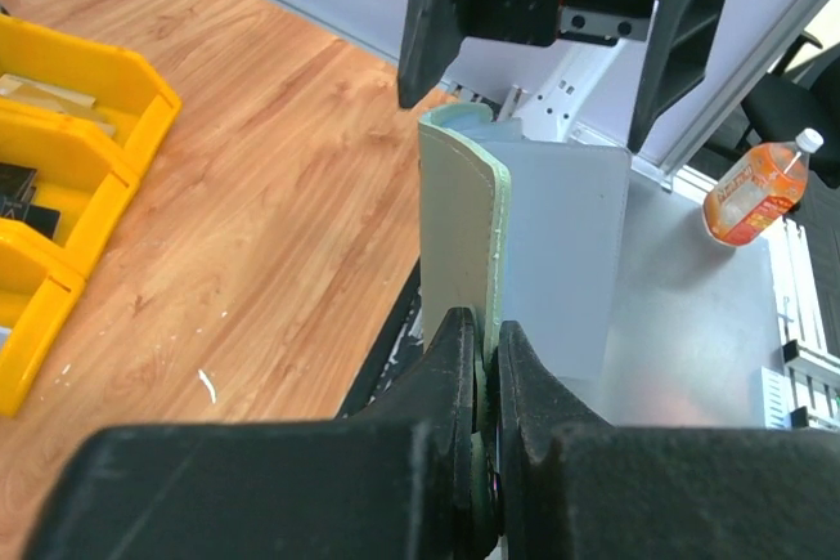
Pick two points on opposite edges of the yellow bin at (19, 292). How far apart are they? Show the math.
Real span ≈ 13.5 cm
Opposite edges: (11, 231), (11, 415)
Apparent span = 415 − 231 = 184 px
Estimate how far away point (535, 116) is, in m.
0.591
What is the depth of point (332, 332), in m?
0.552
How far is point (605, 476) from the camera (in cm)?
3.3
